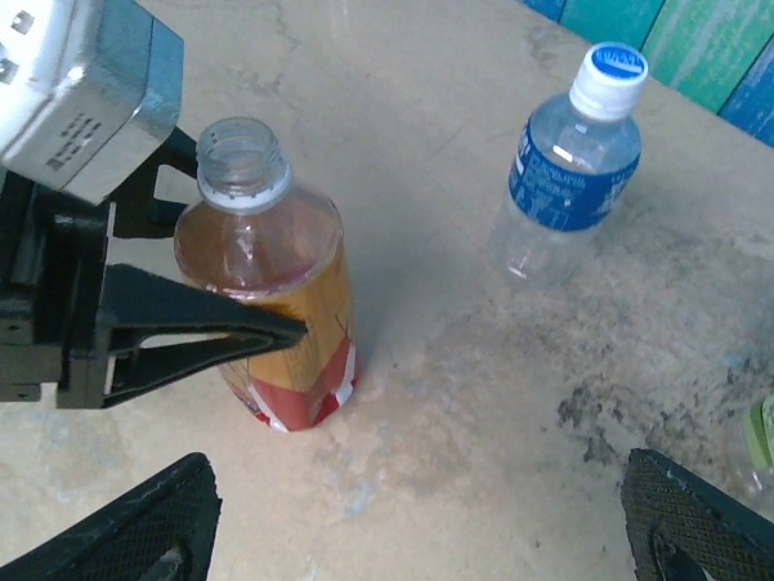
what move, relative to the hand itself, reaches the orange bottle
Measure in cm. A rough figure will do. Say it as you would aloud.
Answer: left by six centimetres, up by one centimetre, forward by ten centimetres
